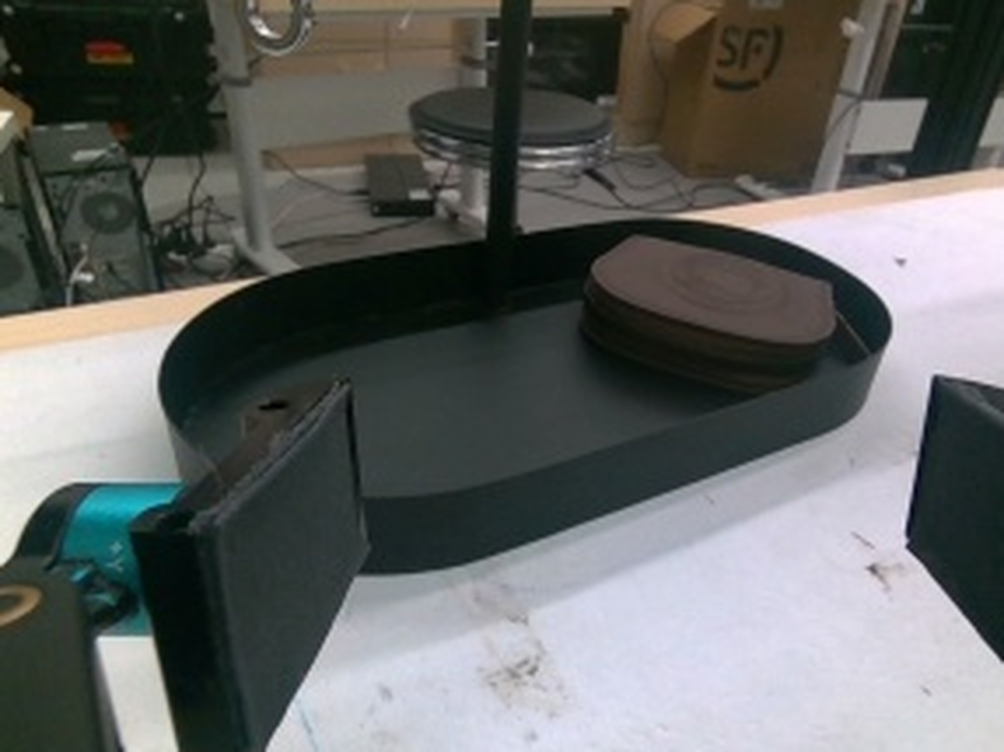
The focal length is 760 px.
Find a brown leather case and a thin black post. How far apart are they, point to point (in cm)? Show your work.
Brown leather case: at (711, 316), depth ~ 31.2 cm
Thin black post: at (505, 204), depth ~ 33.1 cm
Gap across the image ~ 10.0 cm
Depth gap = 33.1 - 31.2 = 1.9 cm
Total distance = sqrt(gap across the image**2 + depth gap**2) = sqrt(10.0**2 + 1.9**2) = 10.2 cm
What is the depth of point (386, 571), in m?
0.222
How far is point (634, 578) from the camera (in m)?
0.230
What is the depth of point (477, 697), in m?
0.192
